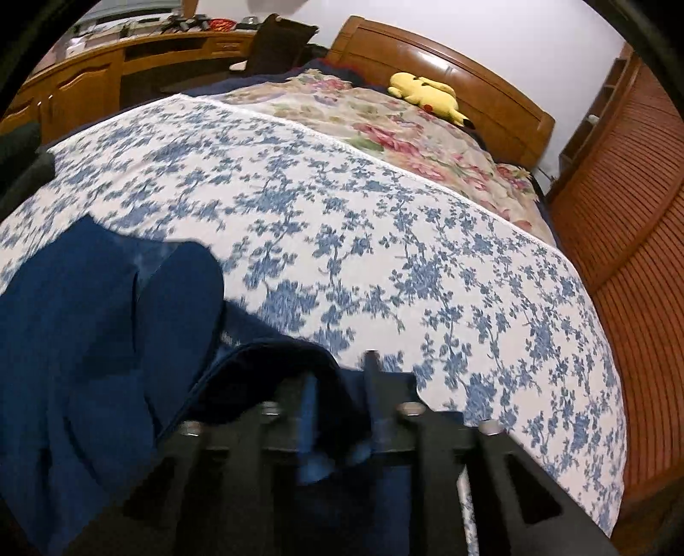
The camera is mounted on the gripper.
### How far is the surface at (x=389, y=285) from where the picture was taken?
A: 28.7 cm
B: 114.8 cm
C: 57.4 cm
A

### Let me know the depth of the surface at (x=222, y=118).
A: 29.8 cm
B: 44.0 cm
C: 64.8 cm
B

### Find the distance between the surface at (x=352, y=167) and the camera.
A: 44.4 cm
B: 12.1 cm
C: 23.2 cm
A

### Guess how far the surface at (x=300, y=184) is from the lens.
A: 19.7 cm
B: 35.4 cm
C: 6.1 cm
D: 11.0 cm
B

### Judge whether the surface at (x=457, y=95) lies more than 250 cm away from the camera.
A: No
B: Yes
A

